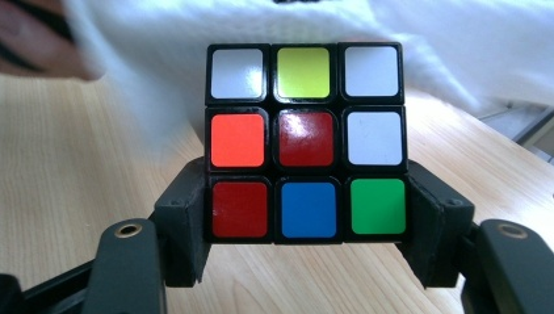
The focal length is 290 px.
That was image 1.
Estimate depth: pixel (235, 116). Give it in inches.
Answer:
3.2 inches
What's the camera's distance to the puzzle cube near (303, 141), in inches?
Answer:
3.2 inches
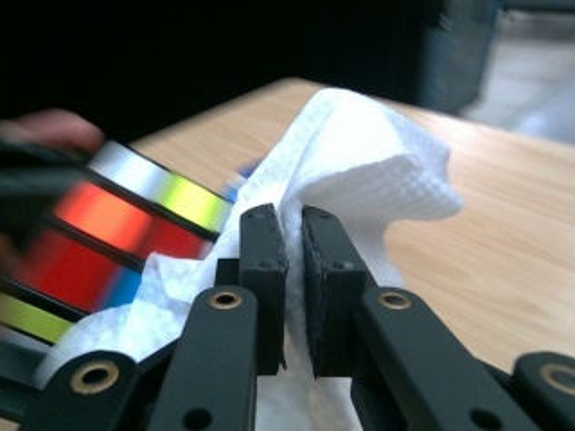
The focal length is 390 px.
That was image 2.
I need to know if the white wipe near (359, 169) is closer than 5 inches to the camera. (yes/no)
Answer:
yes
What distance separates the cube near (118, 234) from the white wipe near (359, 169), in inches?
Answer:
3.6 inches
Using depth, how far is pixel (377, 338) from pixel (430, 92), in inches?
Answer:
64.6 inches
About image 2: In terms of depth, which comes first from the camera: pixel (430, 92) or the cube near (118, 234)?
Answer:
the cube near (118, 234)
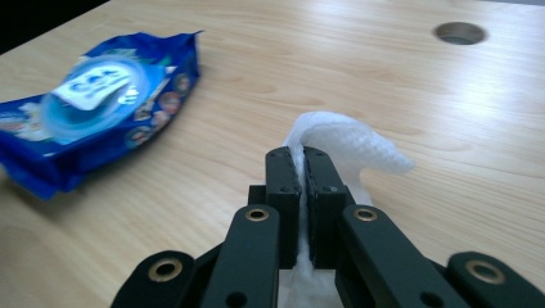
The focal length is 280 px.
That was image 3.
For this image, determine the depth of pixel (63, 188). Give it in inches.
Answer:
7.6 inches
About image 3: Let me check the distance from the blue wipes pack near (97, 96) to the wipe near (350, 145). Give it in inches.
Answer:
8.6 inches
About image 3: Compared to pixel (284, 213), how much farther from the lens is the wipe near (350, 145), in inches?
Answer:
2.5 inches
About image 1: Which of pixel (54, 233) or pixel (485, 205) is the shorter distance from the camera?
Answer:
pixel (54, 233)
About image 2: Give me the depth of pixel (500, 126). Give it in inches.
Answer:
73.1 inches
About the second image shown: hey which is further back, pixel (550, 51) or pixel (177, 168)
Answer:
pixel (550, 51)
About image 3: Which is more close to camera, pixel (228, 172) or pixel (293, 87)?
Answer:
pixel (228, 172)
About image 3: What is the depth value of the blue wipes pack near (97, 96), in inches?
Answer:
9.4 inches
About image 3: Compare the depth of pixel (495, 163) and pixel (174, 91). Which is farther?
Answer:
pixel (174, 91)
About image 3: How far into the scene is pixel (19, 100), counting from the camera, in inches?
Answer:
9.7 inches
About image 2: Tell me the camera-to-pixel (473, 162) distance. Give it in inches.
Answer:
16.6 inches
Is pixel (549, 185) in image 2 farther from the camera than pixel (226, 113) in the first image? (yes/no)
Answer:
yes
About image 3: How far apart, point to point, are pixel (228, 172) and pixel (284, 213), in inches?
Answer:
5.6 inches
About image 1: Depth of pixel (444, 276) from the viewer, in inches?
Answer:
2.8 inches
